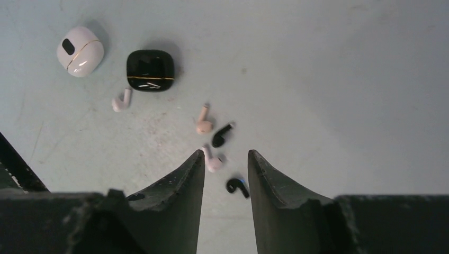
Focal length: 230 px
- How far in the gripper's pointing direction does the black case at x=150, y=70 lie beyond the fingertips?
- About 4.5 inches.
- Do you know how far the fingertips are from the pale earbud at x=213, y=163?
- About 4.2 inches.
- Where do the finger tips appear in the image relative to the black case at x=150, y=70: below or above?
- Below.
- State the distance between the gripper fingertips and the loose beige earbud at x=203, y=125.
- About 4.3 inches.
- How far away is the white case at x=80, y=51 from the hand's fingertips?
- About 8.4 inches.
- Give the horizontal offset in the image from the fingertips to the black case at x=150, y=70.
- Left: 3.0 inches.
